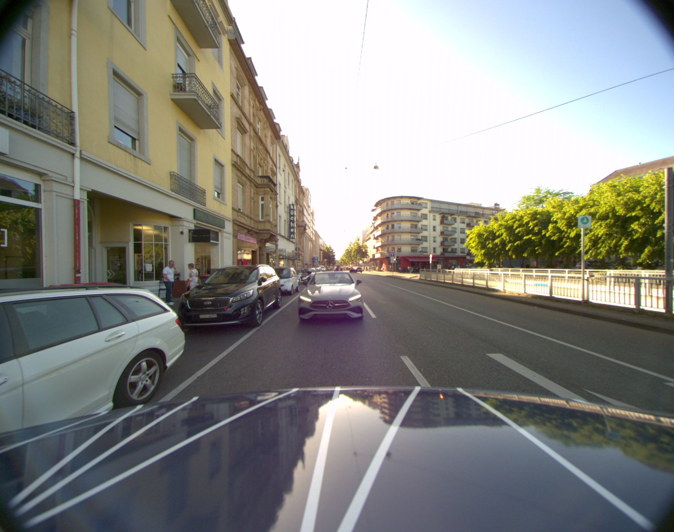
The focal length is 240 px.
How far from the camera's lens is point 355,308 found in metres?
6.45

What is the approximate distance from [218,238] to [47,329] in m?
12.7

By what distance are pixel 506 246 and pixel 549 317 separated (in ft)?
71.7

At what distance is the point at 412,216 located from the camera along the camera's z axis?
56.0 metres

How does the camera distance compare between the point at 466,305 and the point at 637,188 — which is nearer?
the point at 466,305

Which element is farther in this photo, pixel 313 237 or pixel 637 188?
pixel 313 237

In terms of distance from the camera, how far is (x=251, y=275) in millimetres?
7816

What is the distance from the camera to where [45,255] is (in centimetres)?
558

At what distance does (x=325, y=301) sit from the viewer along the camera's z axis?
620 centimetres

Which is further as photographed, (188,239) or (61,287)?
(188,239)

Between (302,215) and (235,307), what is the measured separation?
138ft

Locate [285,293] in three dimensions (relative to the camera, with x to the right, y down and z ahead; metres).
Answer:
(-2.86, 1.33, 12.70)

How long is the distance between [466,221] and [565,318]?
66286 millimetres

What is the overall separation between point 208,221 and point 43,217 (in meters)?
6.86

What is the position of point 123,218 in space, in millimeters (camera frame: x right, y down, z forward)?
(-8497, -1984, 9340)

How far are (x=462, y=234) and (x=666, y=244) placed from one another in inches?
2547

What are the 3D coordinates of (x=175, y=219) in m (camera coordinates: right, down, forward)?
(-6.84, -2.08, 9.96)

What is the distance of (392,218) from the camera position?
5649 cm

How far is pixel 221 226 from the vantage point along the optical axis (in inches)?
538

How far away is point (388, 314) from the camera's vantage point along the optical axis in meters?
7.95

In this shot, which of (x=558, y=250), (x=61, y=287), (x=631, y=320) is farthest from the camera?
(x=558, y=250)

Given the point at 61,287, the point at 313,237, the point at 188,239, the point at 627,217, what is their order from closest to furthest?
1. the point at 61,287
2. the point at 188,239
3. the point at 627,217
4. the point at 313,237

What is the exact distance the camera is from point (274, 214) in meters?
21.7
